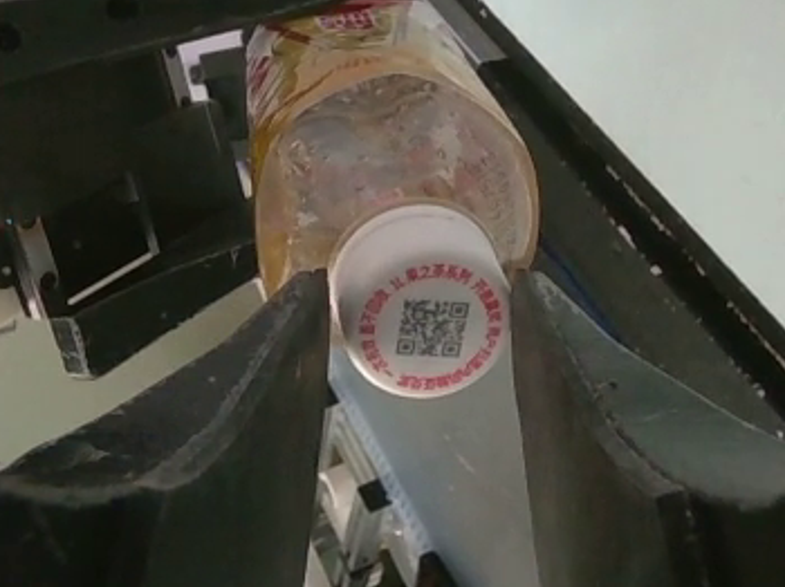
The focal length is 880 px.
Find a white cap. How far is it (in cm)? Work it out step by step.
Location: (420, 283)
Opposite edges: (402, 206), (440, 395)
Size in the image = √((440 - 402)² + (395 - 206)²) = 193 px
Actual size ≈ 3.3 cm
Distance = focal length × actual size / size in the image = 880 × 3.3 / 193 = 15.0 cm
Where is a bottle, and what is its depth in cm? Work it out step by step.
Location: (395, 180)
Opposite edges: (257, 204), (534, 187)
Size in the image = √((534 - 257)² + (204 - 187)²) = 278 px
Actual size ≈ 6.0 cm
Distance = focal length × actual size / size in the image = 880 × 6.0 / 278 = 19.0 cm
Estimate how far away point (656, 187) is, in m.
0.439
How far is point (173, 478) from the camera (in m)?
0.064
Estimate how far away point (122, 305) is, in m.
0.257
